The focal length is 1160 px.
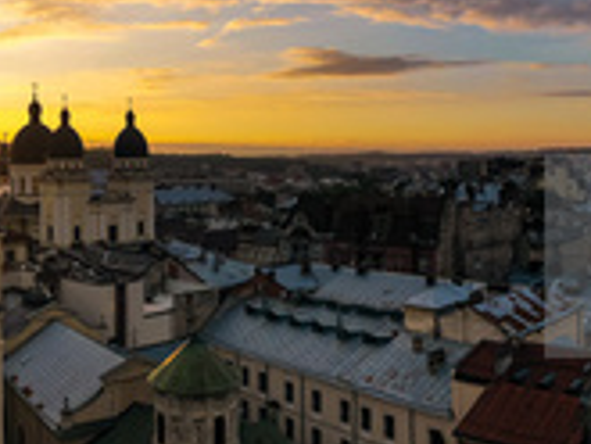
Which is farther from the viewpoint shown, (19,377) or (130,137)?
(130,137)

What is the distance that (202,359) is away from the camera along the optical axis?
31244 mm

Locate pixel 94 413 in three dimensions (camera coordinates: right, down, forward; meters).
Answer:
(-6.16, 5.92, 35.69)

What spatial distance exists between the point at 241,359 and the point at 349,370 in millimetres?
5591

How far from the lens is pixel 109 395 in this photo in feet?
118

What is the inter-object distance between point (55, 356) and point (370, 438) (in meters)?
11.8

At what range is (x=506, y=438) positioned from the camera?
3885cm

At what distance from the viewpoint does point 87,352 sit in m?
39.7

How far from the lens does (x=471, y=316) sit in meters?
48.5

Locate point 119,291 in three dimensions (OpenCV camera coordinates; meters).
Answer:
(-7.45, 3.02, 49.38)

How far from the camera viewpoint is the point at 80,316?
1944 inches

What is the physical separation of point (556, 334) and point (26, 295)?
838 inches

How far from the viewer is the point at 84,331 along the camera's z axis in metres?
44.4

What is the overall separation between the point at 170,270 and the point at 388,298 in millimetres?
10649

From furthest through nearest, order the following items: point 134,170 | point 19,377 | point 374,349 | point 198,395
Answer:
1. point 134,170
2. point 374,349
3. point 19,377
4. point 198,395

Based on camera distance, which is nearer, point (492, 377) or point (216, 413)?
point (216, 413)

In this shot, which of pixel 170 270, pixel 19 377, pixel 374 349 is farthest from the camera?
pixel 170 270

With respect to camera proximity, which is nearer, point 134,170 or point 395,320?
point 395,320

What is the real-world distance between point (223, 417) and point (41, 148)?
43602 millimetres

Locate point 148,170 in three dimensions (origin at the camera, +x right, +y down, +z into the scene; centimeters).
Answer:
(-911, -316, 7214)

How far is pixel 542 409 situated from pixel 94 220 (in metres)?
36.0

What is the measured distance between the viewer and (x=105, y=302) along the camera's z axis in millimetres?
49183

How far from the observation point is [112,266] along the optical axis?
5395 cm
